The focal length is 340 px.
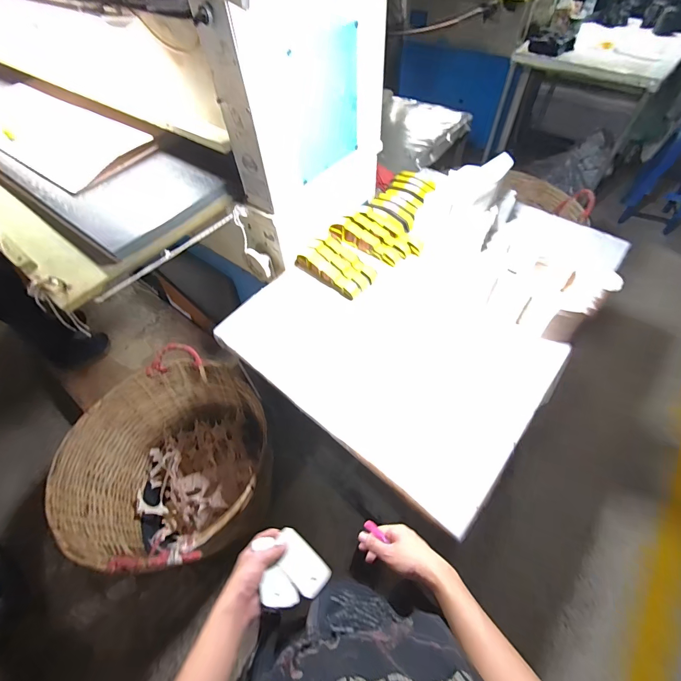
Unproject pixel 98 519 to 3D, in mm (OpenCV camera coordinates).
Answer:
(-797, 592, 1112)

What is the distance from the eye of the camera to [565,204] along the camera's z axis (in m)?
1.673

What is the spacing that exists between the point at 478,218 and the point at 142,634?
1818mm

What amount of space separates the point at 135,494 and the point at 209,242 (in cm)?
101.0

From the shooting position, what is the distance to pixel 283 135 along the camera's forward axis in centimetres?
76.0

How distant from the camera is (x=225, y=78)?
649 millimetres

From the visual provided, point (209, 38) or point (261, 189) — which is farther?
point (261, 189)

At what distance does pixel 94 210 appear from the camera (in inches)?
32.42

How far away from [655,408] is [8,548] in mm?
2976

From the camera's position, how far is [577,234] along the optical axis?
107.5 centimetres

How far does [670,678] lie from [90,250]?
7.026ft

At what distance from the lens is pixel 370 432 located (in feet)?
2.700

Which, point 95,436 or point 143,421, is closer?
point 95,436

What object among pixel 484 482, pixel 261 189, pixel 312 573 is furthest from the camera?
pixel 261 189

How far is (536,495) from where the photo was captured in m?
1.278

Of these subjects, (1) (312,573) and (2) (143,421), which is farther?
(2) (143,421)

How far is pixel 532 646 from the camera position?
1123mm

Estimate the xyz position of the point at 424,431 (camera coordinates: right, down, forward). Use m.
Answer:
(0.199, 0.215, 0.800)

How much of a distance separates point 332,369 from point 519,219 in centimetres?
79.0

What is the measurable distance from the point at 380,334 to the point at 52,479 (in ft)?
3.597

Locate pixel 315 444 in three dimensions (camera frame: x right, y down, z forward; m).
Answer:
(-0.109, 0.453, 1.474)

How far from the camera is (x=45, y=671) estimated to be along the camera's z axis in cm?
116.6

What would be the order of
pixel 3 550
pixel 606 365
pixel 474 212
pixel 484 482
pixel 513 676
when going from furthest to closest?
pixel 606 365 → pixel 3 550 → pixel 474 212 → pixel 484 482 → pixel 513 676
